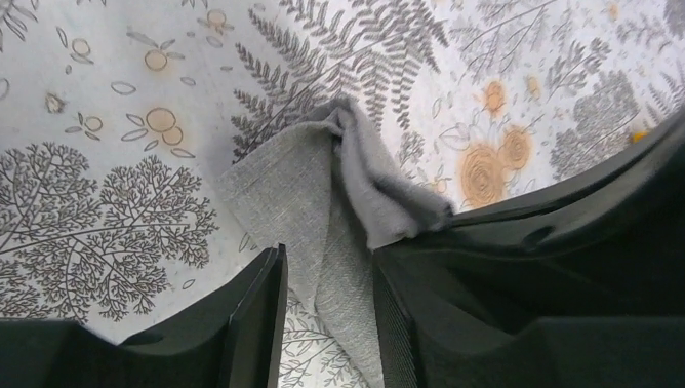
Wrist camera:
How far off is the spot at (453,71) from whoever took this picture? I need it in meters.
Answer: Approximately 0.272 m.
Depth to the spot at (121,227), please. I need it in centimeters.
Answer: Approximately 16.6 cm.
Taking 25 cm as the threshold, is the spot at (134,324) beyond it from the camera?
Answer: No.
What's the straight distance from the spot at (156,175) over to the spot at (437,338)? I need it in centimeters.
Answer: Approximately 14.0 cm.
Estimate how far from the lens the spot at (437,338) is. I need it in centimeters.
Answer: Approximately 7.1 cm.
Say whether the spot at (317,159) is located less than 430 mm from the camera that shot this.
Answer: Yes.
